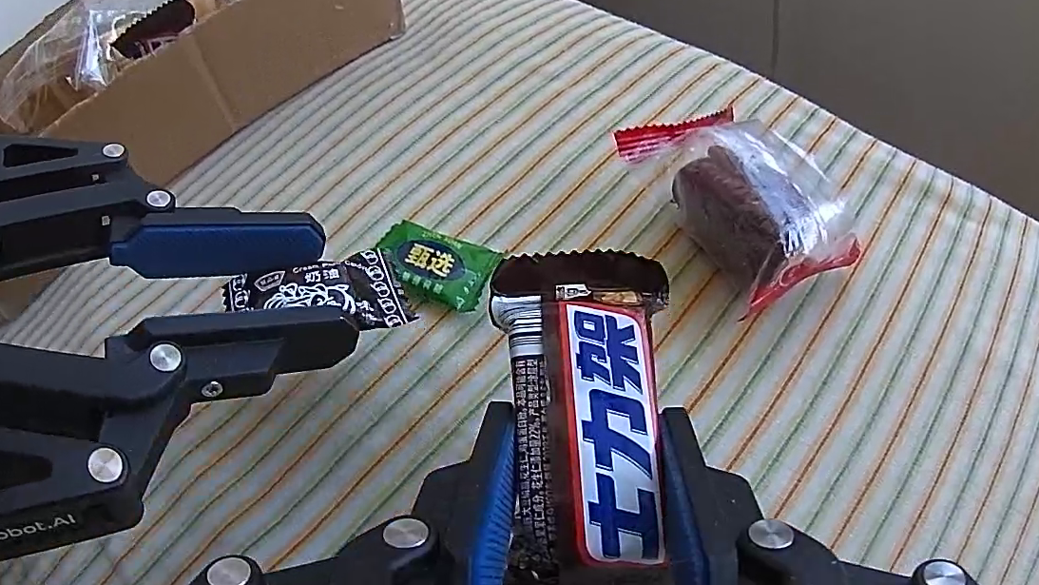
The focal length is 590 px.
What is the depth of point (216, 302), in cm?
17.9
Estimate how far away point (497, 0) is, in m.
0.28
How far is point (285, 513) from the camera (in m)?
0.14
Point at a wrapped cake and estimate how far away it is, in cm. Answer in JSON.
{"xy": [752, 215], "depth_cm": 16.2}
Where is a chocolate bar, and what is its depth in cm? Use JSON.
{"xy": [609, 424], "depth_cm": 10.8}
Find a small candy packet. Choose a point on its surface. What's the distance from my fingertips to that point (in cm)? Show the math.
Where the fingertips would meet: at (583, 436), depth ≈ 12.9 cm
Small candy packet: at (437, 268), depth ≈ 17.9 cm
Forward = object depth - fingertip depth = 17.9 - 12.9 = 5.0 cm
Right of the fingertips ≈ -4.5 cm
Down from the fingertips ≈ -3.8 cm
Straight-line distance = √(forward² + right² + down²) = √(5.0² + (-4.5)² + (-3.8)²) = 7.7 cm
